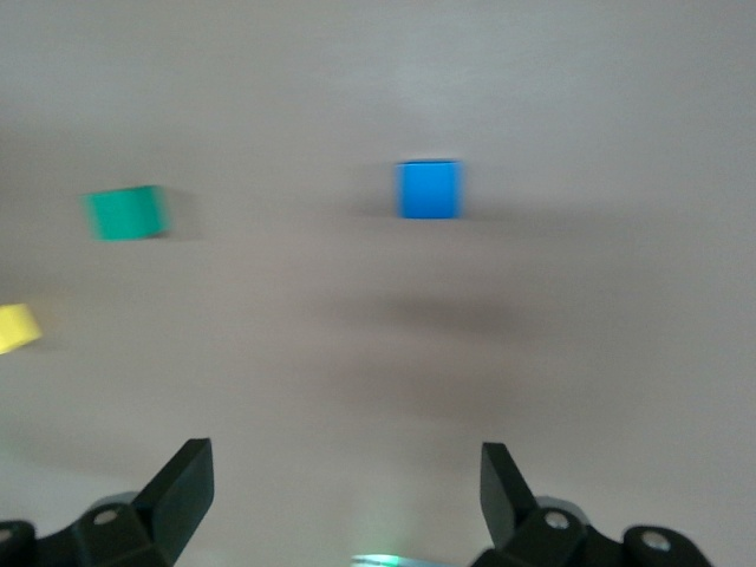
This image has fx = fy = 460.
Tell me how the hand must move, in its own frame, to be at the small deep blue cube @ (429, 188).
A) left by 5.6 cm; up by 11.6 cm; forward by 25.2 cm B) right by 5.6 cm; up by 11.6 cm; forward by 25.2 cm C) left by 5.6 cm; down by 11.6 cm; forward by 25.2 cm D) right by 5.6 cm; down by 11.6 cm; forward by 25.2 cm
B
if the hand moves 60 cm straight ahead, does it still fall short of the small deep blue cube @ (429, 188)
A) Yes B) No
B
